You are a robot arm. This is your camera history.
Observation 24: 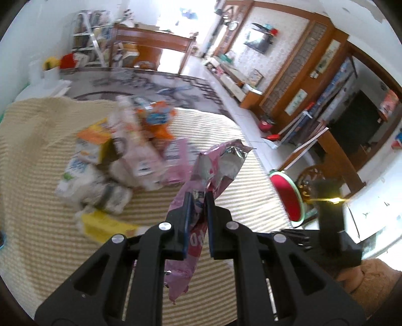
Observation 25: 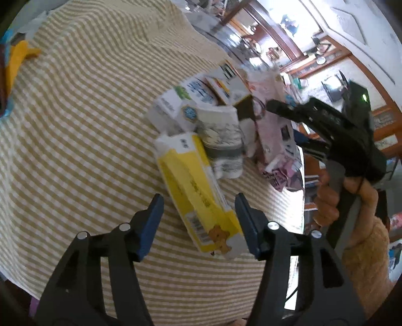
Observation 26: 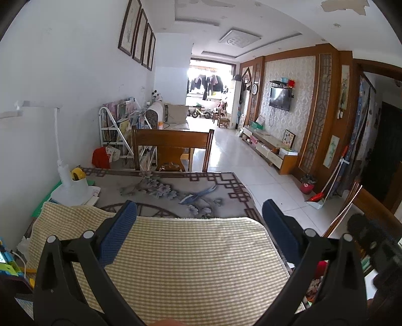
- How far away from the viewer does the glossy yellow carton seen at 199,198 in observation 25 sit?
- 12.9 cm
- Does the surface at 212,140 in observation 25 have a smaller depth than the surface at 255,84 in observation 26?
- Yes
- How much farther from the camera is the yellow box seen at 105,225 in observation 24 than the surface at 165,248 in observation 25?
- 2.4 cm
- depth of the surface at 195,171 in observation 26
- 232.1 cm
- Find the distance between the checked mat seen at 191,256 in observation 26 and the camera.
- 35.3 cm
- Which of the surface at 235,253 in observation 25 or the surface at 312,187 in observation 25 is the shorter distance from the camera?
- The surface at 235,253 in observation 25
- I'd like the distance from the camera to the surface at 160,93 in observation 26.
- 344.5 cm
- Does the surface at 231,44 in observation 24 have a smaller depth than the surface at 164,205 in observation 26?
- No
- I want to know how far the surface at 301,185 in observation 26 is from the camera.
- 200.3 cm
